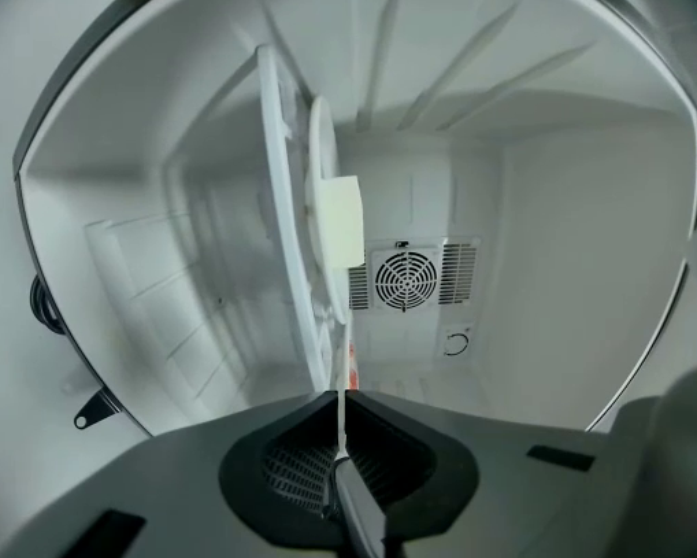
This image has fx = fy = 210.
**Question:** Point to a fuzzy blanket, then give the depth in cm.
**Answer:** This photo doesn't show any fuzzy blanket.

**Question:** How far into the scene is the fan grille, counting from the camera? Use a full sentence.
**Answer:** The camera sees the fan grille at a depth of 26.1 cm.

**Question:** Tell me the distance between the camera and the shelf. Use a full sentence.
**Answer:** From the lens, the shelf is about 8.0 cm away.

